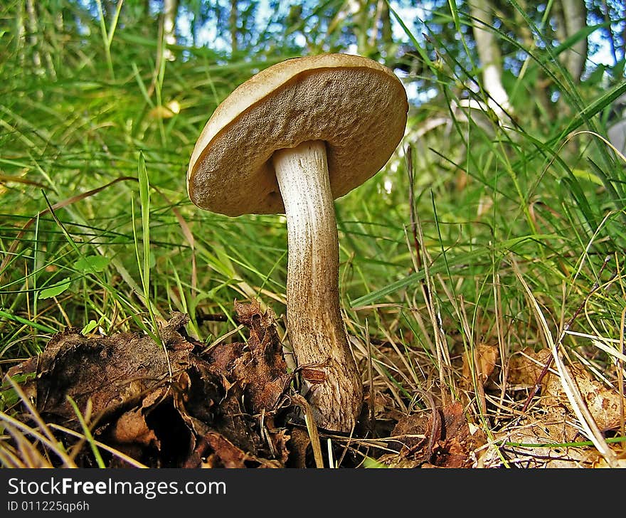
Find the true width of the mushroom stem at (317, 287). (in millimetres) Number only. 17
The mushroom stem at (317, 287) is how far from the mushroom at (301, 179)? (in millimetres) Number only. 37
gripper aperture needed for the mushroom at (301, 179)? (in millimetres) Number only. 65
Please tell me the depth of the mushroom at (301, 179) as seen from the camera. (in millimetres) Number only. 209
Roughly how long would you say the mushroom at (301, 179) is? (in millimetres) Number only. 121
